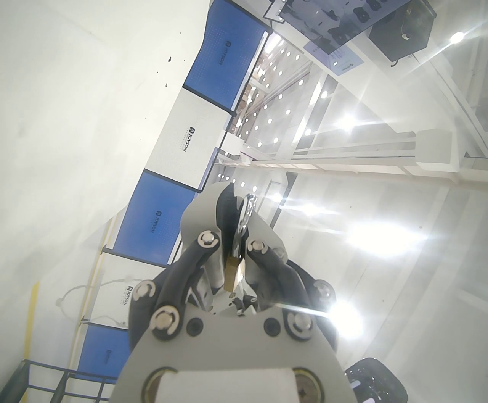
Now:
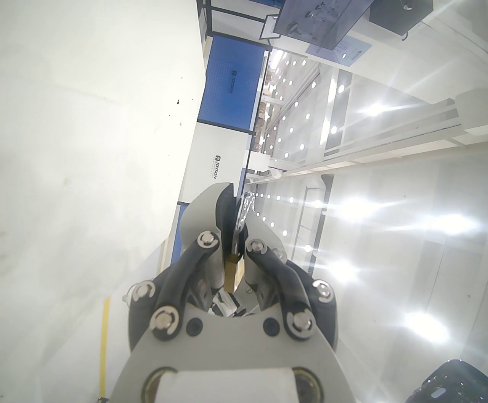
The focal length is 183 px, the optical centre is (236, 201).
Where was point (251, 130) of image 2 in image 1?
[232, 110]
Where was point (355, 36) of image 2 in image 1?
[352, 48]
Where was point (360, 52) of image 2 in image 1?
[351, 64]
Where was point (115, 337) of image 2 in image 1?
[46, 300]
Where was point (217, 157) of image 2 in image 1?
[191, 129]
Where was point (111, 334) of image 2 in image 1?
[42, 296]
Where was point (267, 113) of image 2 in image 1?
[250, 97]
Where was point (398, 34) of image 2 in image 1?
[389, 60]
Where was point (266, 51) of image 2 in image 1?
[266, 32]
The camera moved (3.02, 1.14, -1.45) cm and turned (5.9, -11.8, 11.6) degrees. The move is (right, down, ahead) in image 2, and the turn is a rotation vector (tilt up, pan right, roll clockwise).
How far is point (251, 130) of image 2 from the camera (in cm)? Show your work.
Same point in image 1: (232, 110)
Lens distortion: small
With the camera's turn undone = (232, 110) rotated by (-5.9, 11.8, -11.6) degrees = (253, 131)
Parallax in x = 253 − 251 = 2 px, too small to triangulate
Depth ≈ 304.4 cm
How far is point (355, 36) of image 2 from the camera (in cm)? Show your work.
Same point in image 1: (352, 48)
Lens distortion: too large to triangulate
Depth ≈ 211.8 cm
